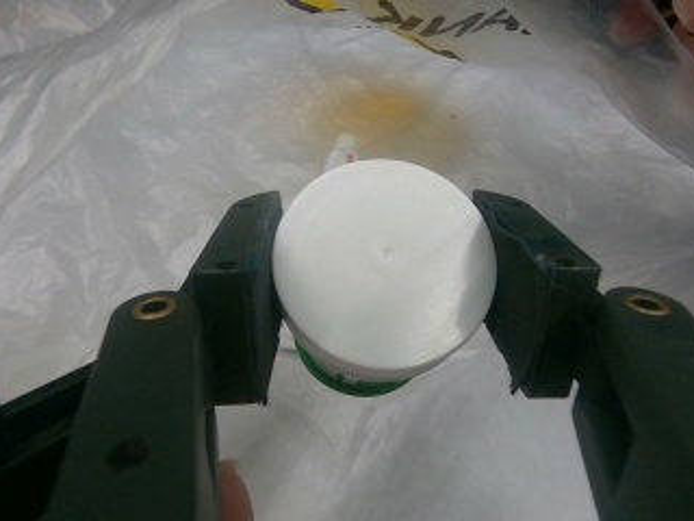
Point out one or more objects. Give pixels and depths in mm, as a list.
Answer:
- white-capped bottle (384, 270): 93 mm

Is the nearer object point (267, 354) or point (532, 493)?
point (267, 354)

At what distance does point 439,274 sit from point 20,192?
0.769 ft

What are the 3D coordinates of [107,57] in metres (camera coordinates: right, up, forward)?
(-0.151, 0.128, 0.296)

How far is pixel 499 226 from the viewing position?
0.095 meters

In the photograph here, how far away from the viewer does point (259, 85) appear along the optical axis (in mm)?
319

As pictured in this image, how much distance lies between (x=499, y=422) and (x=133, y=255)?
0.178m

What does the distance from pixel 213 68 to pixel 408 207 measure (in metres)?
0.277

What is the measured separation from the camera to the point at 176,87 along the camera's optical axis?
0.304 m

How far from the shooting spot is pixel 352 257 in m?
0.094

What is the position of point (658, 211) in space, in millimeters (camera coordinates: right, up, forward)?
(184, 29, 274)

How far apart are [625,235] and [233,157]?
0.226 metres

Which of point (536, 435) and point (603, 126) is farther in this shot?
point (603, 126)

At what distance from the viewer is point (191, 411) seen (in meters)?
0.056

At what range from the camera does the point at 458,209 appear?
3.92 inches

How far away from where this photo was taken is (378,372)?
0.289 feet

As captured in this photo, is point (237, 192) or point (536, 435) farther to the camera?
point (237, 192)

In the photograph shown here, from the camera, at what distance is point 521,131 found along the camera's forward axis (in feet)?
1.032
